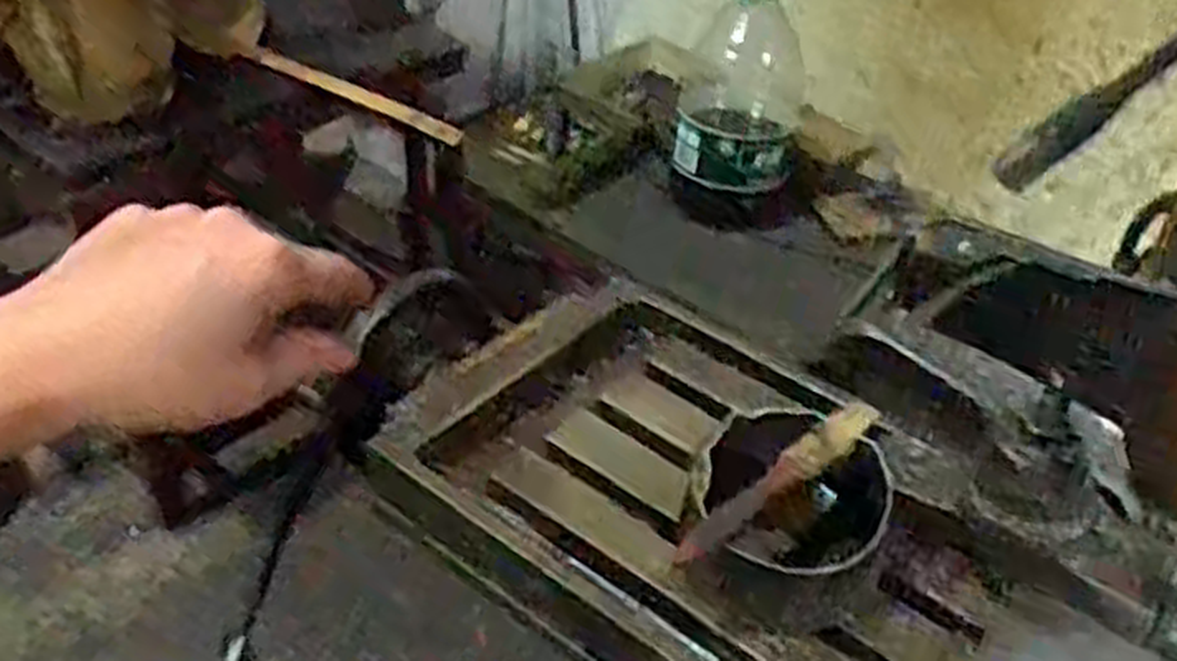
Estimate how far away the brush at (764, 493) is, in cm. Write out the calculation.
Opposite edges: (684, 565), (872, 406)
Physical size parallel to the image plane ~ 12.9 cm
Size in pixels = sqrt((872 - 684)**2 + (565 - 406)**2) = 246 px
Focal length ~ 1100 px
Depth = focal length * physical size / size in pixels = 1100 * 12.9 / 246 = 57.7 cm
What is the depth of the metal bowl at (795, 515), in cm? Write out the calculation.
Opposite edges: (785, 410), (785, 627)
Physical size parallel to the image plane ~ 11.5 cm
Size in pixels = 627 - 410 = 217 px
Depth = focal length * physical size / size in pixels = 1100 * 11.5 / 217 = 58.3 cm
